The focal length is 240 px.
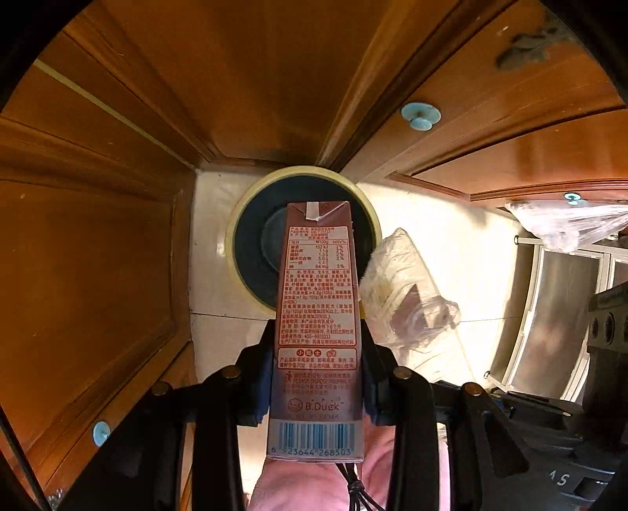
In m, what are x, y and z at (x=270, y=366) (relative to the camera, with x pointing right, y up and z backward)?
(-0.017, -0.040, -0.091)

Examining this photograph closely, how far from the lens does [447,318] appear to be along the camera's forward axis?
14.0 cm

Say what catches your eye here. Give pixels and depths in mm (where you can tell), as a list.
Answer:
- round trash bin (251, 240): 467 mm
- plastic bag (565, 224)
- container (408, 299)

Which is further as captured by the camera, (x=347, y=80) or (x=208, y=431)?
(x=347, y=80)

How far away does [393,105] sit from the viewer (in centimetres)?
17.2

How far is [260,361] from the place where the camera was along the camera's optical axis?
0.284 feet

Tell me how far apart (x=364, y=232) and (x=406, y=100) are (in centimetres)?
23.0

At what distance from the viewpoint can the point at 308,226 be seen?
0.130 meters

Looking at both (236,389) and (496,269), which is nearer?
(236,389)

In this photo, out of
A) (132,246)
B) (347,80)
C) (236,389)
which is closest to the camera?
(236,389)

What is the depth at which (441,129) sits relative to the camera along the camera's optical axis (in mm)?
198

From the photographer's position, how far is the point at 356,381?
0.089 metres

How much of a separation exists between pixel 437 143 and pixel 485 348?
839 mm

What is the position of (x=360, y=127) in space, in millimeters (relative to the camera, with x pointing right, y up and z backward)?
(54, 157, -237)

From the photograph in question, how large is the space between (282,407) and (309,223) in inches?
3.69

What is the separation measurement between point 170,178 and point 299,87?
344 millimetres

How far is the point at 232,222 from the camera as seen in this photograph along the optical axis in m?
0.334

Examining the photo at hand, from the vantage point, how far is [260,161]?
1.402ft
